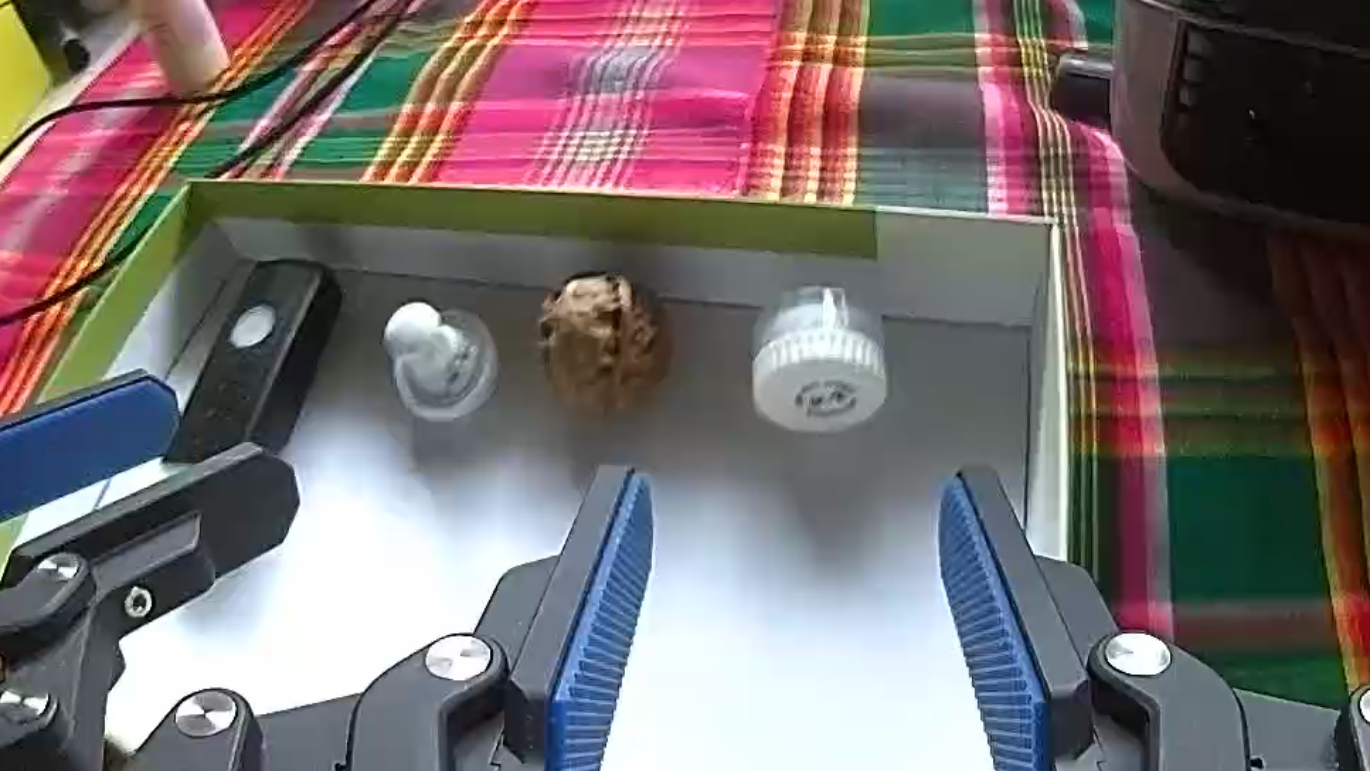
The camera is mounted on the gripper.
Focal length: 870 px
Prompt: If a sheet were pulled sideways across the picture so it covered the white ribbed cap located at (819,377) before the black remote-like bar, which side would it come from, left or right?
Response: right

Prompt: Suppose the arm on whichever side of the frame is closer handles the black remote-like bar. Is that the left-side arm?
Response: yes

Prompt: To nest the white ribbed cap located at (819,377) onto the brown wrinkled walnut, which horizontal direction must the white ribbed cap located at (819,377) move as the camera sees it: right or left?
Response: left

